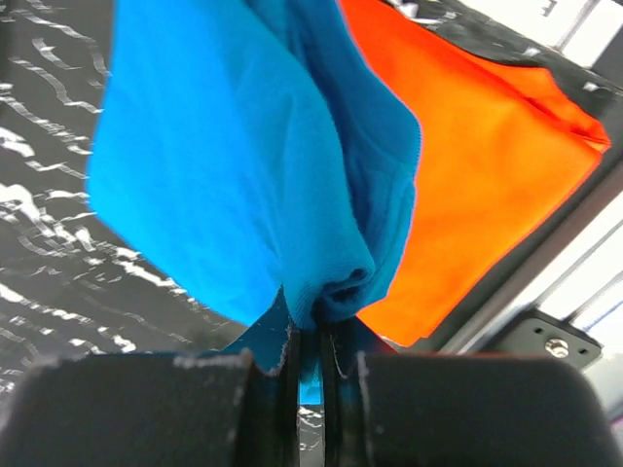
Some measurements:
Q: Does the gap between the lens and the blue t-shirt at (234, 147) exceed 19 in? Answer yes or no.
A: No
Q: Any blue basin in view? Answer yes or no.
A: No
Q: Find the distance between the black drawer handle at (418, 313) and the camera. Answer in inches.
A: This image doesn't seem to have a black drawer handle in it.
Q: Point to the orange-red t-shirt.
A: (487, 185)
